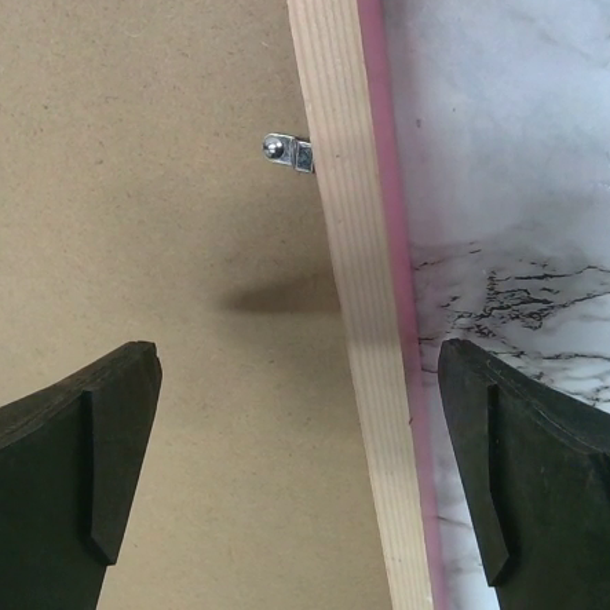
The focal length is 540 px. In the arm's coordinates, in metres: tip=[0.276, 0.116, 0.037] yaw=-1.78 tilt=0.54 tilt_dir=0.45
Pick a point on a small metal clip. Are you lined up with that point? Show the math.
Small metal clip: pixel (284, 149)
Going straight down, the gripper lands at: (317, 327)
Error right in the image ≈ -0.008 m
Error up in the image ≈ 0.052 m
Image right, in the arm's axes = (cos(yaw), sin(yaw)) = (cos(-1.78), sin(-1.78)) = (-0.208, -0.978)
Image up, in the arm's axes = (-sin(yaw), cos(yaw)) = (0.978, -0.208)
Move = error right × image right + error up × image up = -0.008 × (-0.208, -0.978) + 0.052 × (0.978, -0.208) = (0.053, -0.003) m
Target = tip + move = (0.276, 0.116) + (0.053, -0.003) = (0.329, 0.113) m
Distance to move = √(0.053² + (-0.003)²) = 0.053 m
Lined up (within 0.02 m)? 0.053 ≥ 0.02, so no
